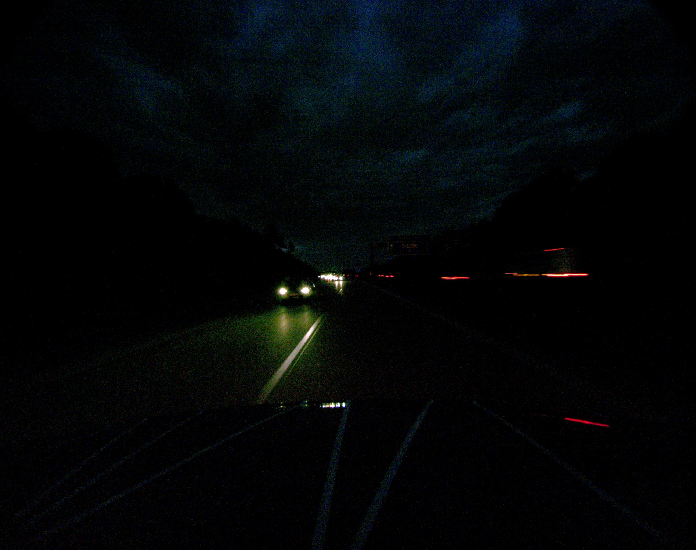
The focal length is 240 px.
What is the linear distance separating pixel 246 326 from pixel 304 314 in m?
2.73

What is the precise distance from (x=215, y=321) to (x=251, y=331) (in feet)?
10.7

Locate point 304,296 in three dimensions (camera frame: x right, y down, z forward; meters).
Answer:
(-2.71, 1.11, 14.82)

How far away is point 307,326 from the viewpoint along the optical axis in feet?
26.5

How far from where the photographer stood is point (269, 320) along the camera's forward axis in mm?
9600

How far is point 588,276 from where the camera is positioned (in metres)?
25.7

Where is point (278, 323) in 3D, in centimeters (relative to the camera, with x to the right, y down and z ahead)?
(-258, 165, 891)

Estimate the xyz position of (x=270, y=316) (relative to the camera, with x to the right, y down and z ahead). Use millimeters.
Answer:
(-3356, 1666, 10447)

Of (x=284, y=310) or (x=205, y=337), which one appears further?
(x=284, y=310)

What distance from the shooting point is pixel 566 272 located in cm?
2590

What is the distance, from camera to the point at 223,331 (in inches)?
308

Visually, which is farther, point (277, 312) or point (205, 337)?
point (277, 312)

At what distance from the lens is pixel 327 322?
8.68m

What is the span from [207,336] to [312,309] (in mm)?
5488

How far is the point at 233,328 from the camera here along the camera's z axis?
8.37 metres

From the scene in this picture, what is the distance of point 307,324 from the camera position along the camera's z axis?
27.6 ft

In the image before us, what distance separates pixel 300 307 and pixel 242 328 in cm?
495

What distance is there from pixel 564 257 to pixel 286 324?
101ft

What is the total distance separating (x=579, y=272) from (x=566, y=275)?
1.05 metres

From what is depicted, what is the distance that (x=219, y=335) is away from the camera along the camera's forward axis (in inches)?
287
